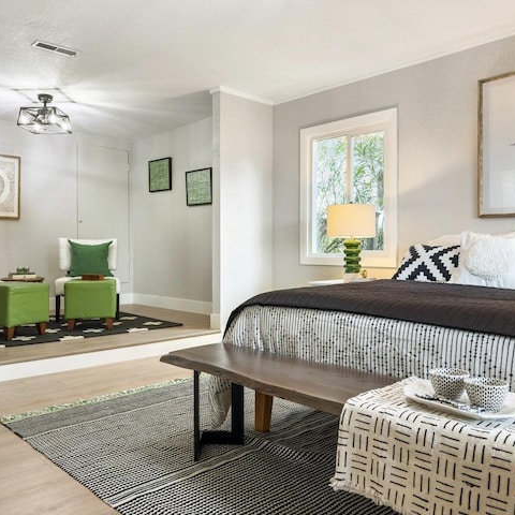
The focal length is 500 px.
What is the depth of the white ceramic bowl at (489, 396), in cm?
122.9
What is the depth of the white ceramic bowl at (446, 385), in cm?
132.3
